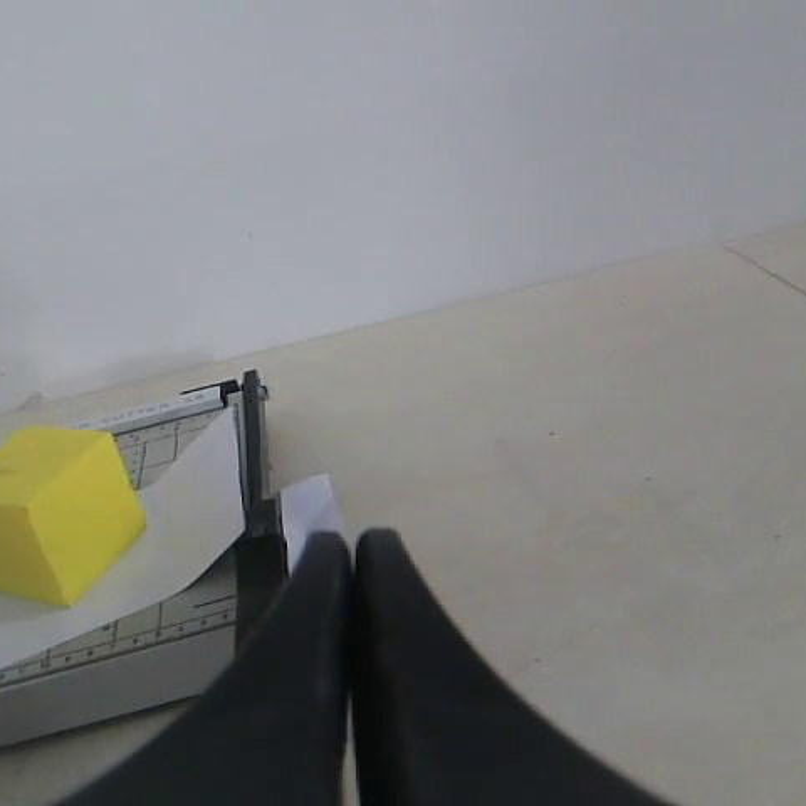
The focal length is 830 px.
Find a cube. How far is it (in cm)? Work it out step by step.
Pixel: (42, 516)
Endpoints: (0, 448), (98, 578)
Size in pixels = sqrt((98 - 0)^2 + (578 - 448)^2) = 163 px
True size: about 8.3 cm
Distance = focal length * true size / size in pixels = 830 * 8.3 / 163 = 42.3 cm
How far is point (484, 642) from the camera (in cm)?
38.0
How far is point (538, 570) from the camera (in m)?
0.413
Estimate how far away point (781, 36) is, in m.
0.630
